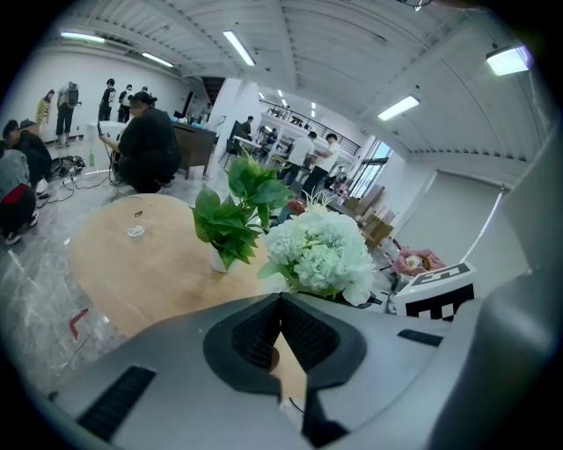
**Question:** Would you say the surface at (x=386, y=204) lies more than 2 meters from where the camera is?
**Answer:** yes

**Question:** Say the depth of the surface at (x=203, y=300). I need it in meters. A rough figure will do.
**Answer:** 0.27

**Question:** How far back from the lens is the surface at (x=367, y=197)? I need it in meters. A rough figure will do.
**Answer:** 3.96

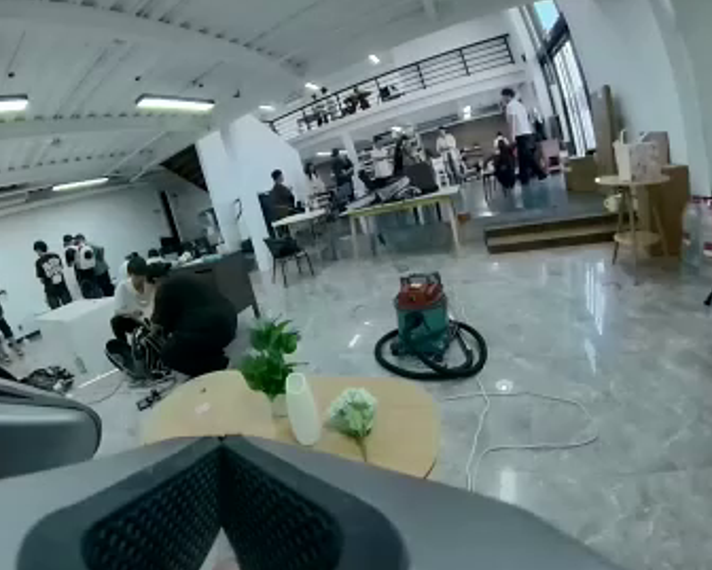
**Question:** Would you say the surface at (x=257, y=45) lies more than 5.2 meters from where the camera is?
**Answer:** no

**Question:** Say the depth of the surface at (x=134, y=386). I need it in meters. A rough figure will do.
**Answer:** 2.08

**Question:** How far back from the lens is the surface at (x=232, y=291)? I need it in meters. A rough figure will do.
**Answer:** 2.71

